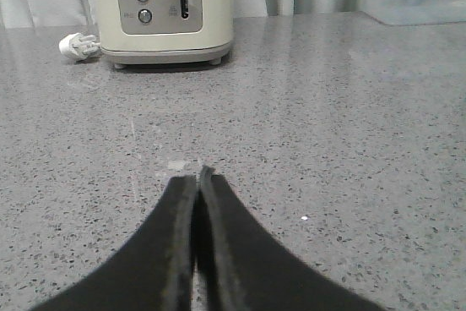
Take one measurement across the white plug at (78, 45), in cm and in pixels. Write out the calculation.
Actual span: about 3.2 cm
Edge pixels: (76, 33), (82, 59)
Span in the image = sqrt((82 - 76)^2 + (59 - 33)^2) = 27 px
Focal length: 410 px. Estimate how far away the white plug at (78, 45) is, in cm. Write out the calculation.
Depth = focal length * actual span / span in the image = 410 * 3.2 / 27 = 48.6 cm
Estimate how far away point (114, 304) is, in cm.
6.1
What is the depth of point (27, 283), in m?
0.195
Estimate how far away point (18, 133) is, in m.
0.336
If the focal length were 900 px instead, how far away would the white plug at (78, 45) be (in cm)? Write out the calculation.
Depth = focal length * actual span / span in the image = 900 * 3.2 / 27 = 106.7 cm
